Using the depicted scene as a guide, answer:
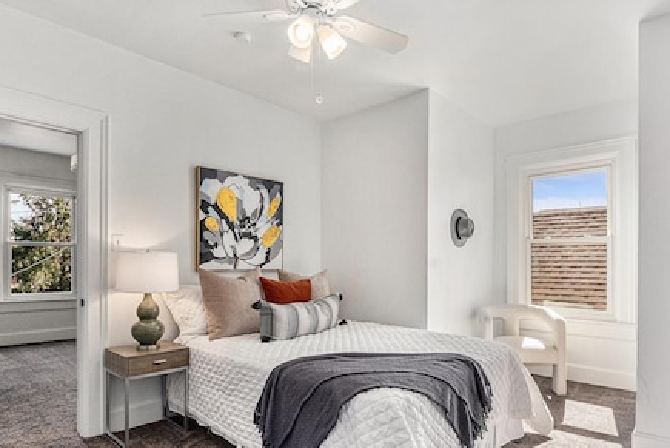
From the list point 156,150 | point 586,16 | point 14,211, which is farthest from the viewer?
point 14,211

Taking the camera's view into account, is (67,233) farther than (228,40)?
Yes

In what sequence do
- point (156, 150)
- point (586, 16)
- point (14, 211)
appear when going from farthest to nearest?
point (14, 211) → point (156, 150) → point (586, 16)

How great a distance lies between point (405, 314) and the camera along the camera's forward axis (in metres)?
3.71

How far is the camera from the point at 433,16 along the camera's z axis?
270cm

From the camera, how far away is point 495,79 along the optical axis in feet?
11.8

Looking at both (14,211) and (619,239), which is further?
(14,211)

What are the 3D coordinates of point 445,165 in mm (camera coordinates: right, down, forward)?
(1023, -522, 3950)

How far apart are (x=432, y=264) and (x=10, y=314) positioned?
5633 mm

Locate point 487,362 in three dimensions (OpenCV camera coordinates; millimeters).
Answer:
(885, 804, 2391)

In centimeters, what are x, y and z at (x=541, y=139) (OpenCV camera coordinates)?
(217, -87, 451)

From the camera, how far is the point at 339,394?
189 centimetres

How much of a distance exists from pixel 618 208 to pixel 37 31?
188 inches

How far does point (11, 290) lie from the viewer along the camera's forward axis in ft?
19.3

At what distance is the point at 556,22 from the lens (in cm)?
272

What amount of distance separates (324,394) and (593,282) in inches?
133

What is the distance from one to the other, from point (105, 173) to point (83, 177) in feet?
0.44

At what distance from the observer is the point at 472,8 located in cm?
260

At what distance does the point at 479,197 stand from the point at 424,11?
235 cm

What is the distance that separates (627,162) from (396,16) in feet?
9.04

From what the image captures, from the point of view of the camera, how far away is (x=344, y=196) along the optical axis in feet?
14.3

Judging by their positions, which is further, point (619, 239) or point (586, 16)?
point (619, 239)

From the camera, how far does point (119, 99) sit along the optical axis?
3.18 meters
